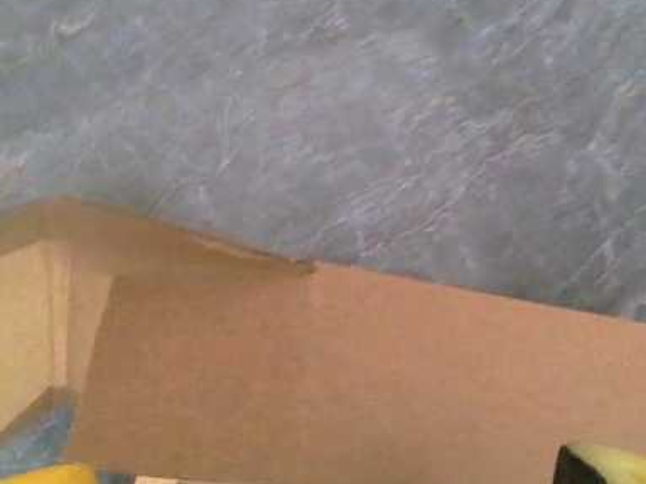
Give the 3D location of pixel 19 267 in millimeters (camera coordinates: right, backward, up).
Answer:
(-58, -125, -5)

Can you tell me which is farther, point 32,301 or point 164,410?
point 32,301

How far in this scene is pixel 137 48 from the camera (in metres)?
0.230

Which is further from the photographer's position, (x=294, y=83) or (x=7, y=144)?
(x=294, y=83)

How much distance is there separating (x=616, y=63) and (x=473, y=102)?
7.4cm

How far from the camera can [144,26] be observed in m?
0.230

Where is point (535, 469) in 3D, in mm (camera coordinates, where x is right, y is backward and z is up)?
(39, -122, -42)

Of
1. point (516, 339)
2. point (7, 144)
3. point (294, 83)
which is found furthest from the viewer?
point (294, 83)

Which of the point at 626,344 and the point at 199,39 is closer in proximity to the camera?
the point at 626,344

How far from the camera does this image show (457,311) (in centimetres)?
12.9

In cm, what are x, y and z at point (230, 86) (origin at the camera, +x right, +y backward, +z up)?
(-3.4, -24.0, 5.6)

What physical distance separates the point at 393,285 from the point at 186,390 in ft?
0.139

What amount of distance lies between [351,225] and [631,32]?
157 mm

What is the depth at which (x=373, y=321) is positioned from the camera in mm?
121

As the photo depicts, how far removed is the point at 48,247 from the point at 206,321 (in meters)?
0.034

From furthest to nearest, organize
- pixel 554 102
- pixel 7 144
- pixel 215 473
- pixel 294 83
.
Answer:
pixel 554 102 > pixel 294 83 > pixel 7 144 > pixel 215 473

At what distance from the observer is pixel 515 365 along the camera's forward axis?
0.422ft

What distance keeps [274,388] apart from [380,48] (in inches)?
7.03

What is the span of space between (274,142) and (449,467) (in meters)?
0.156

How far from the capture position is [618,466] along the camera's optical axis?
80 millimetres

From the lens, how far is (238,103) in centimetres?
24.1

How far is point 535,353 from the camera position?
132 mm

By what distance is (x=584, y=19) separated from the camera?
11.19 inches
